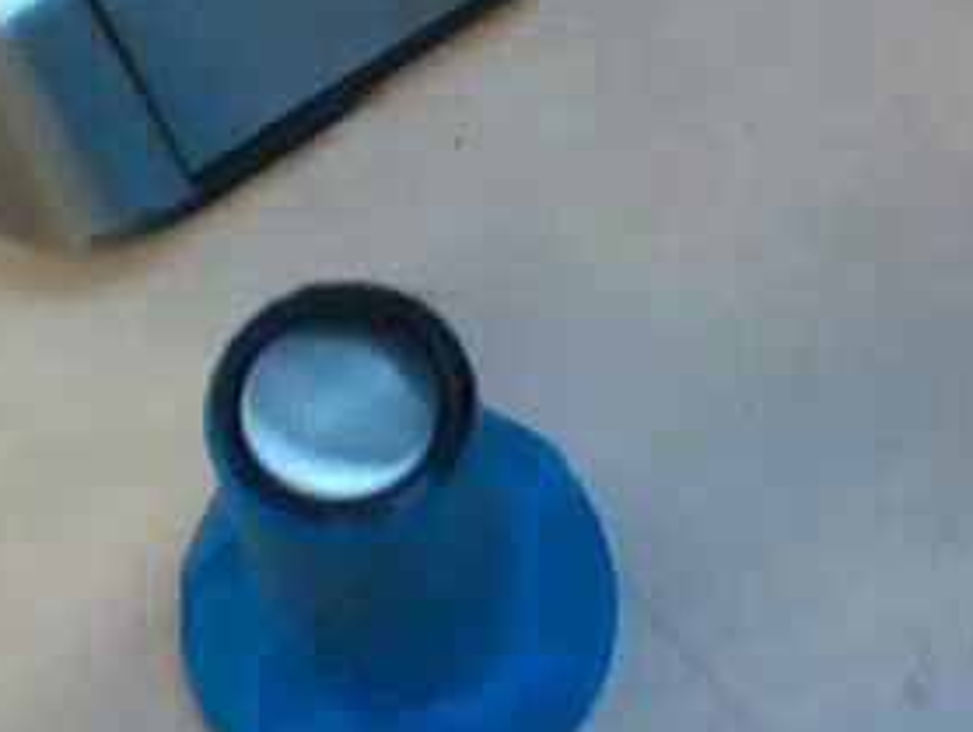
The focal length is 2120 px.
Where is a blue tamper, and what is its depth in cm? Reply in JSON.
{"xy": [393, 572], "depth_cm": 19.9}
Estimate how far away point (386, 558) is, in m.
0.196
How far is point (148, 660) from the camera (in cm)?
25.4
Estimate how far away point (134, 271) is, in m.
0.275
